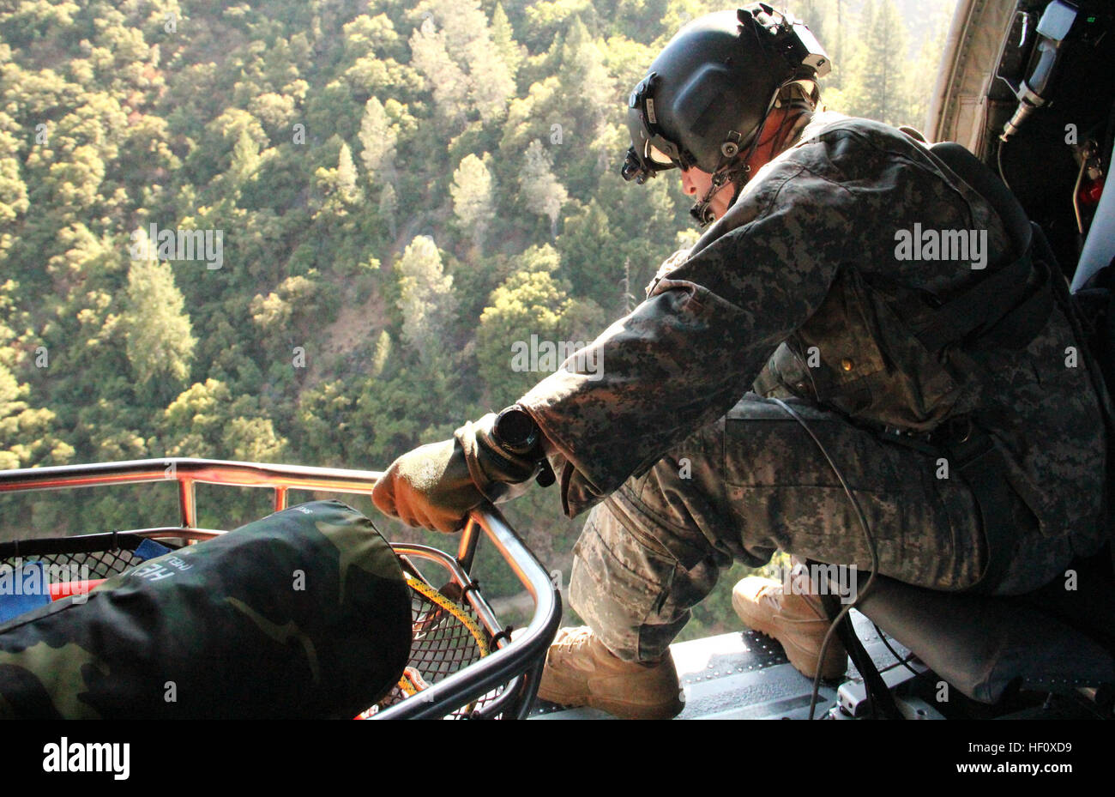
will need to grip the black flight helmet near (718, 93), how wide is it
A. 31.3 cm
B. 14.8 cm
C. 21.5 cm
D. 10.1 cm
C.

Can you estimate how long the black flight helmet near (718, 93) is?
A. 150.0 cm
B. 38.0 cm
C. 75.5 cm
B.

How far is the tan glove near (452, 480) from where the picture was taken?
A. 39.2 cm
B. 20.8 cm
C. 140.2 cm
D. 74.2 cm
C.

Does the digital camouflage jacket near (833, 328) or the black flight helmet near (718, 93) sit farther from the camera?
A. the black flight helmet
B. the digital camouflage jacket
A.

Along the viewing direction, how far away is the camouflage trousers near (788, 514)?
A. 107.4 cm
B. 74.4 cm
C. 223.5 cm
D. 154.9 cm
D.

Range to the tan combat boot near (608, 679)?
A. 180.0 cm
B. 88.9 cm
A.

